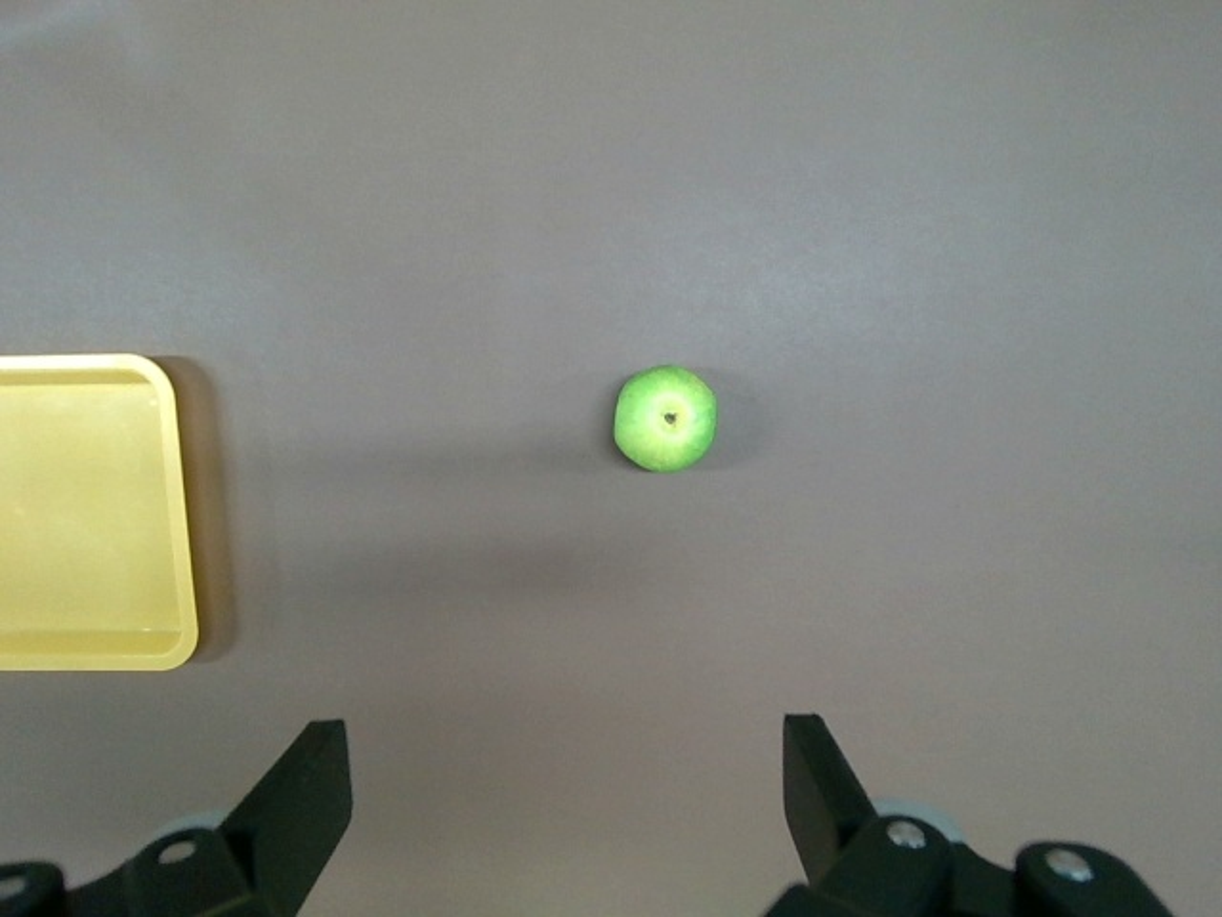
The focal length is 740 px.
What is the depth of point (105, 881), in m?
0.11
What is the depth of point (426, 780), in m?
0.65
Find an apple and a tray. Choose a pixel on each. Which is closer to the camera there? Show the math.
Apple: at (669, 405), depth ≈ 52.8 cm
Tray: at (96, 545), depth ≈ 63.0 cm
Compare the depths: 52.8 < 63.0
Answer: apple
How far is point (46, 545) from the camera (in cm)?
63.3
